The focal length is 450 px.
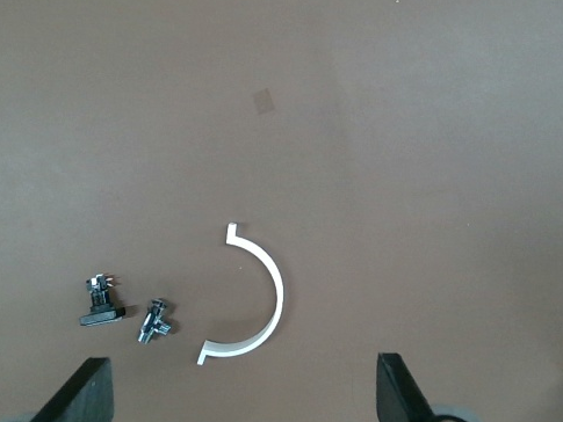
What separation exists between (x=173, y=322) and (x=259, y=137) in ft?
0.914

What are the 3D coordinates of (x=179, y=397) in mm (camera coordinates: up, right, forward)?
(-258, -142, 628)

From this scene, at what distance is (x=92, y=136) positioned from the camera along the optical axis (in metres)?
0.596

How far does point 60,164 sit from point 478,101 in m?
0.559

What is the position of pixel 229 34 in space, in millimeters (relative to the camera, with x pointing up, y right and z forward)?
(231, -68, 577)

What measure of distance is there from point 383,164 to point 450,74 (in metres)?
0.143

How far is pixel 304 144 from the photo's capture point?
58.9 cm

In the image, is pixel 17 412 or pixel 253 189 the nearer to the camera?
pixel 253 189

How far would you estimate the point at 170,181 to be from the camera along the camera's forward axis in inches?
23.60

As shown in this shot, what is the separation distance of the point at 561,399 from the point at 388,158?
39.9 centimetres

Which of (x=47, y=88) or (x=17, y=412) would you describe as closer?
(x=47, y=88)

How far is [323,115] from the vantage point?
0.584 m

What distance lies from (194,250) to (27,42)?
35.9 cm

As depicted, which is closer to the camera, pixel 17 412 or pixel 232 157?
pixel 232 157

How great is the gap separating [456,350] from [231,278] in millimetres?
317

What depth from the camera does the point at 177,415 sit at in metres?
0.631

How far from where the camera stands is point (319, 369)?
61.8 cm

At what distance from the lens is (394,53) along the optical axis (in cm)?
57.3

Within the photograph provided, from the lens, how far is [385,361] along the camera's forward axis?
0.147 metres

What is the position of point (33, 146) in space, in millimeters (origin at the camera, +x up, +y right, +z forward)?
(88, -337, 600)

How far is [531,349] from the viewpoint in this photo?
1.986ft
